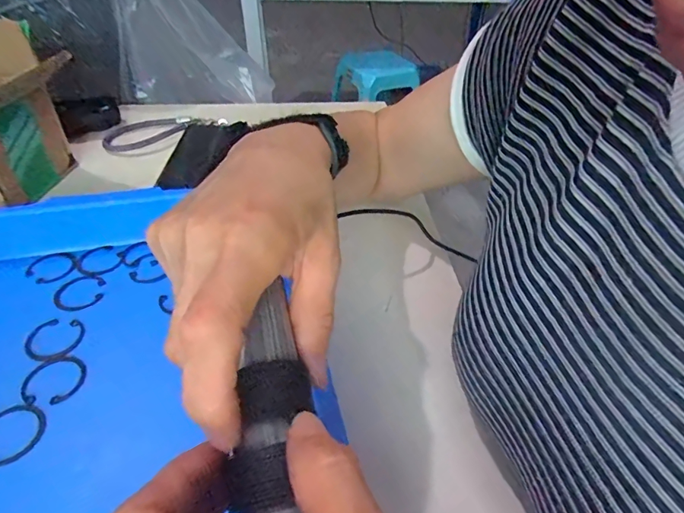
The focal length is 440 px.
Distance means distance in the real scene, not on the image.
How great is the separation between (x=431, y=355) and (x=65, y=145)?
445 mm

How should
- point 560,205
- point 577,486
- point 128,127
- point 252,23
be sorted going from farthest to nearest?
point 252,23, point 128,127, point 560,205, point 577,486

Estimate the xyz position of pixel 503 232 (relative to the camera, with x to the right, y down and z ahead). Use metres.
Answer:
(0.094, -0.014, 0.253)

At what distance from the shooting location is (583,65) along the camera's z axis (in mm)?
207

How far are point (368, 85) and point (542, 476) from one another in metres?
1.657

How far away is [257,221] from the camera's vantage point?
0.546 feet

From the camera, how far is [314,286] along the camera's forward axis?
0.639 ft

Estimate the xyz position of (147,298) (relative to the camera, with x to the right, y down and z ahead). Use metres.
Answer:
(-0.150, 0.033, 0.342)

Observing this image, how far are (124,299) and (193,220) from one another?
0.666ft

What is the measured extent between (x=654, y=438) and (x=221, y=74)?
0.698m

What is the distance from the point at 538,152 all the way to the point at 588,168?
0.044m

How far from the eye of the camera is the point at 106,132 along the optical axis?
0.545m

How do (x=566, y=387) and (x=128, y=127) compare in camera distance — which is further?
(x=128, y=127)

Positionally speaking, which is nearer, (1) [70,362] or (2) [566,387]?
(2) [566,387]

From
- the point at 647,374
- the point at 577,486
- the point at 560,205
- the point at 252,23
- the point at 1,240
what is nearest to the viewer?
the point at 647,374

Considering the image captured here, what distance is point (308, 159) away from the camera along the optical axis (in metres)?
0.216

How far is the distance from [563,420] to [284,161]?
169 millimetres

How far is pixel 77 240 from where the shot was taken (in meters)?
0.376

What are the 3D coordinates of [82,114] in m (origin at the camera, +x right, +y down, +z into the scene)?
(-0.317, -0.173, 0.541)

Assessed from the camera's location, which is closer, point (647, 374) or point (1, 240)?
point (647, 374)

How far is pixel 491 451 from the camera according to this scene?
0.270m

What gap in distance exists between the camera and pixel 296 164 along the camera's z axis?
210mm

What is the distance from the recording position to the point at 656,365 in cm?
14.9
